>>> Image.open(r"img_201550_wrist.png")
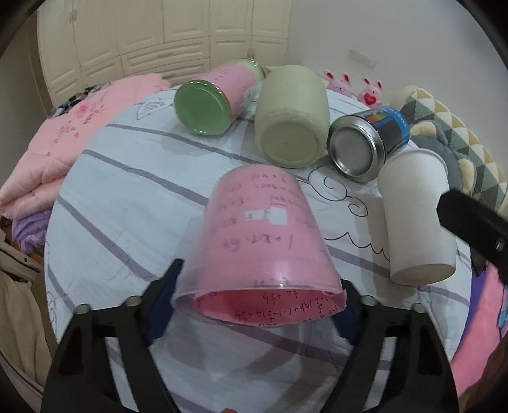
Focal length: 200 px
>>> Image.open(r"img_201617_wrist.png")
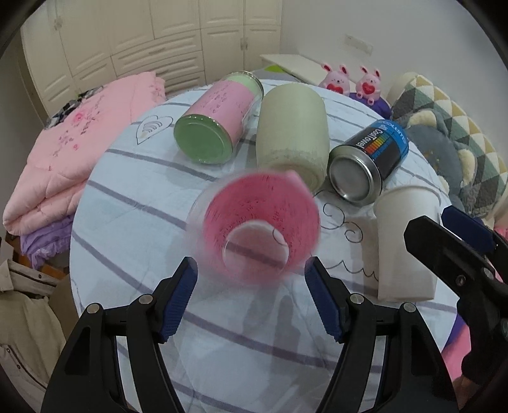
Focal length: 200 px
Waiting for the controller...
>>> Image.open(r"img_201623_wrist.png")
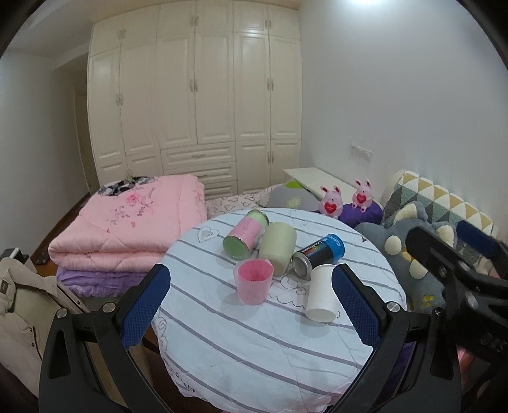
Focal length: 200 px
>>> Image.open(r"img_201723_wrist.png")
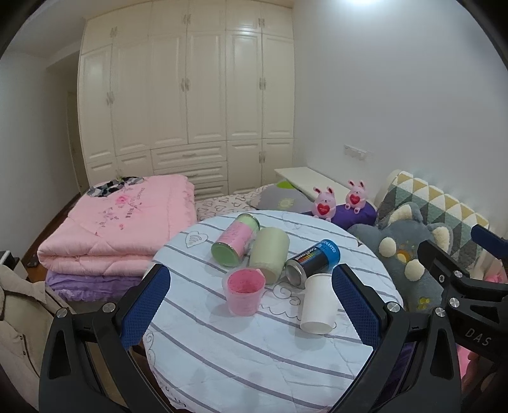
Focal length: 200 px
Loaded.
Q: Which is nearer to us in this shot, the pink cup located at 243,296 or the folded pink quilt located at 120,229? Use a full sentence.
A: Checking the pink cup located at 243,296 against the folded pink quilt located at 120,229, the one with less depth is the pink cup.
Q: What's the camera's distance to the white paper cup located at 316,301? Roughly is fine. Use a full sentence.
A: The distance between the lens and the white paper cup located at 316,301 is 26 cm.
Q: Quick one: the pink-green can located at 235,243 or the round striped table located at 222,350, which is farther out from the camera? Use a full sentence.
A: Of the round striped table located at 222,350 and the pink-green can located at 235,243, the one with the larger depth is the pink-green can.
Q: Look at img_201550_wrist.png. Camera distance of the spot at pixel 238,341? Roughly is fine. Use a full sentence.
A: The range from the camera to the spot at pixel 238,341 is 9 cm.
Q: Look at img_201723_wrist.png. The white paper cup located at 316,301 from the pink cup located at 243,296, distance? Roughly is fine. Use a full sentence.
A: The real-world distance between the white paper cup located at 316,301 and the pink cup located at 243,296 is approximately 11 cm.
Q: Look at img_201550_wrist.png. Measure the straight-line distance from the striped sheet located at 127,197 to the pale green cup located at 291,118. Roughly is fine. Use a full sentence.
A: distance from the striped sheet located at 127,197 to the pale green cup located at 291,118 is roughly 15 cm
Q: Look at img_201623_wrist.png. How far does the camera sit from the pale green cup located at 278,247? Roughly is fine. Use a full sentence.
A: The z-distance from the camera to the pale green cup located at 278,247 is 39 cm.
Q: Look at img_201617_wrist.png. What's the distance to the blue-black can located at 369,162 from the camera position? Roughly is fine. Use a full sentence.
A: In camera coordinates, the blue-black can located at 369,162 has a depth of 14 cm.
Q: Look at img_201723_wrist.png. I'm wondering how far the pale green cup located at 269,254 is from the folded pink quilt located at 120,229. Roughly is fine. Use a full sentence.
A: The distance separating the folded pink quilt located at 120,229 and the pale green cup located at 269,254 is roughly 78 cm.
